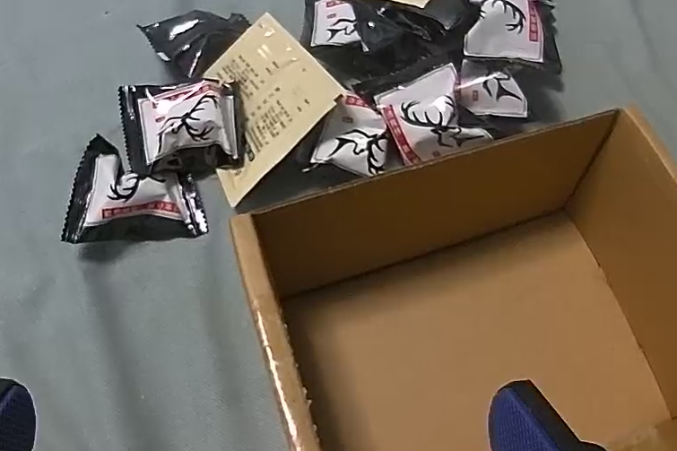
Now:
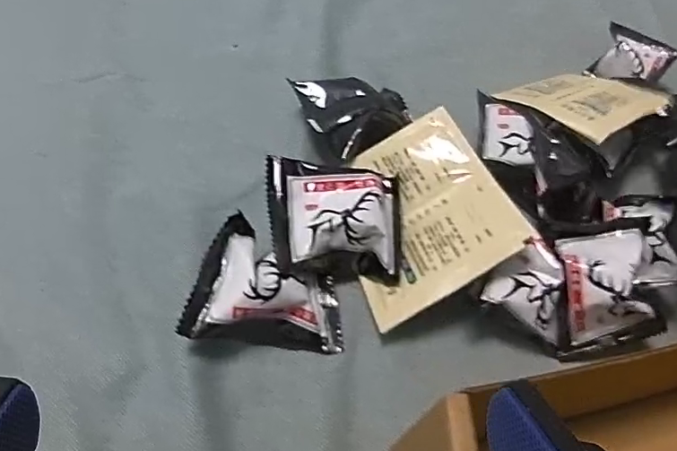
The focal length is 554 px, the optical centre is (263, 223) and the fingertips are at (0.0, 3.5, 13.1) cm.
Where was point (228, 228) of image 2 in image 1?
[92, 150]
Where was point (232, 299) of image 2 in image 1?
[100, 204]
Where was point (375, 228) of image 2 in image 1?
[211, 122]
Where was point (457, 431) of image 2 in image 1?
[241, 245]
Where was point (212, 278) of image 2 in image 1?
[84, 192]
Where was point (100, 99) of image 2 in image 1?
[2, 84]
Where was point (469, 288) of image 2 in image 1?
[295, 153]
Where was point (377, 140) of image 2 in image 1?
[218, 55]
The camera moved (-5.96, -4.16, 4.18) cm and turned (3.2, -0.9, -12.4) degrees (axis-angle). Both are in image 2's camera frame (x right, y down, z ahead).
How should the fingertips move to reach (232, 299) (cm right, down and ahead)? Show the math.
Same point in image 1: (100, 204)
Lens distortion: small
With the camera's turn undone = (100, 204) rotated by (-3.2, 0.9, 12.4) degrees = (114, 201)
Parallax in x = 114 - 232 = -118 px
Pixels from centre = 114 - 263 = -149 px
Depth = (focal length × move right - pixels from centre × move ahead) / parallax = (554 × (-5.96) - (-149) × 4.18) / (-118) = (-3301.84 - (-622.82)) / (-118) = -2679.02 / (-118) = 22.7 cm
Right of the camera = (x - centre x) × depth / focal length = (232 - 263) × 22.7 / 554 = -1.3 cm
Down from the camera = (y - centre y) × depth / focal length = (299 - 223) × 22.7 / 554 = 3.1 cm
From the fingertips = (right, down, depth) - fingertips = (-1.3, 3.1, 22.7) - (0.0, 3.5, 13.1) = (-1.3, -0.4, 9.6) cm
Between the fingers? no
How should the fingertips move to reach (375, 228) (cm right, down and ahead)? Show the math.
Same point in image 1: (211, 122)
Lens distortion: small
With the camera's turn undone = (211, 122) rotated by (-3.2, 0.9, 12.4) degrees = (239, 146)
Parallax in x = 239 - 375 = -136 px
Pixels from centre = 239 - 263 = -24 px
Depth = (focal length × move right - pixels from centre × move ahead) / parallax = (554 × (-5.96) - (-24) × 4.18) / (-136) = (-3301.84 - (-100.32)) / (-136) = -3201.52 / (-136) = 23.5 cm
Right of the camera = (x - centre x) × depth / focal length = (375 - 263) × 23.5 / 554 = 4.8 cm
Down from the camera = (y - centre y) × depth / focal length = (228 - 223) × 23.5 / 554 = 0.2 cm
From the fingertips = (right, down, depth) - fingertips = (4.8, 0.2, 23.5) - (0.0, 3.5, 13.1) = (4.8, -3.3, 10.4) cm
Between the fingers? no
